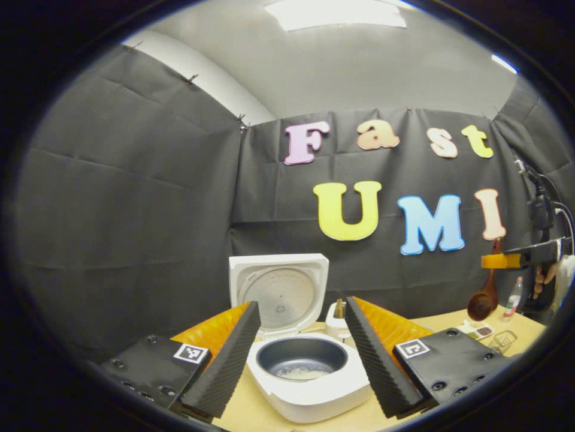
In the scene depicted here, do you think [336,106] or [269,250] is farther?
[336,106]

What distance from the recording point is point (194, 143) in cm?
90.1

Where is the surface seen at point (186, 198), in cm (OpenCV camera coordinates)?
(-49.2, -9.9, 83.7)

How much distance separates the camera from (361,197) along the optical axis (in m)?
0.932

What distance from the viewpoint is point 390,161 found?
915mm

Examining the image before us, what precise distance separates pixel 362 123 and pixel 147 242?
4.520ft

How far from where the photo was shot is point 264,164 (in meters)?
1.210

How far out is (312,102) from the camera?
98.15 inches

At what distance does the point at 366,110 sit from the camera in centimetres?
104.7

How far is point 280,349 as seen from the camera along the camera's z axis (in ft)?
1.327

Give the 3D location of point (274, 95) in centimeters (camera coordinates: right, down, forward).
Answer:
(-23.3, -213.6, 242.6)

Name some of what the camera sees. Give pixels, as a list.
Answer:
- small bottle [513, 298]
- counter [451, 320]
- wire rack [502, 342]
- rice cooker [308, 389]

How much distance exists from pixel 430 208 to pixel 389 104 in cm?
237.9

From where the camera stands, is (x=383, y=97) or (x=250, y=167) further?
(x=383, y=97)

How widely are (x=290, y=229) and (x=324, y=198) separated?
26.2cm

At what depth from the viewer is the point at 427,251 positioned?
0.735m

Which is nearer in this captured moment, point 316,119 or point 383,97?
point 316,119

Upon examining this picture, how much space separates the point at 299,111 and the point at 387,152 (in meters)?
2.435
